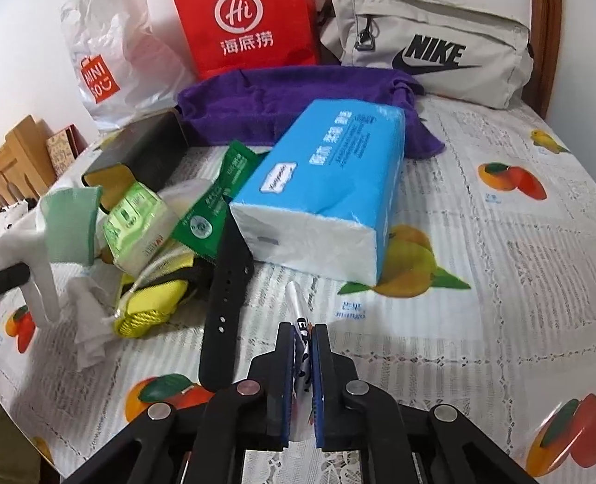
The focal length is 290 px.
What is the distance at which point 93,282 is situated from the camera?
0.685ft

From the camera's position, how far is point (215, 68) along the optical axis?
1.484 feet

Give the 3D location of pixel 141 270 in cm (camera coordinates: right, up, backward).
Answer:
(-10.6, -1.8, -17.2)

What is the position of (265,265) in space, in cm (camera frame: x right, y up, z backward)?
(-2.2, -1.7, -19.9)

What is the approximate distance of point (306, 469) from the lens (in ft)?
0.357

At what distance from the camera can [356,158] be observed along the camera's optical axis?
0.170 m

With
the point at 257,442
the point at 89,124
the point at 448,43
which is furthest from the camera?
the point at 89,124

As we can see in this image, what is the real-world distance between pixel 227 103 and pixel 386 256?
371mm

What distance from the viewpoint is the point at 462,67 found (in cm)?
32.0

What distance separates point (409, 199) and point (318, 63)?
36.1cm

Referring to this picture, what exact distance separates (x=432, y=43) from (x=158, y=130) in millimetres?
393

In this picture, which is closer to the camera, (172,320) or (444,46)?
(172,320)

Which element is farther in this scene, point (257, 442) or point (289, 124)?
point (289, 124)

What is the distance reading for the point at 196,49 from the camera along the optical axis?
0.422m

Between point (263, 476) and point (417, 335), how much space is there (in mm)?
116

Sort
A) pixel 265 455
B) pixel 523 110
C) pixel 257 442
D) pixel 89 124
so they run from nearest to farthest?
pixel 257 442 < pixel 265 455 < pixel 523 110 < pixel 89 124

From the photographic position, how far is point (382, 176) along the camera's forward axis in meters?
0.159

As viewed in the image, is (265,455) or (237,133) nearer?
(265,455)

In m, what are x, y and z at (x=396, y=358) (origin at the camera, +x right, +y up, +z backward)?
(0.055, -0.064, -0.143)

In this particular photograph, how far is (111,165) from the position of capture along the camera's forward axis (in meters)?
0.229

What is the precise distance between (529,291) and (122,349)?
29.3cm

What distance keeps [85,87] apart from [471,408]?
0.726 meters

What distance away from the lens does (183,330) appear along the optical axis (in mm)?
172
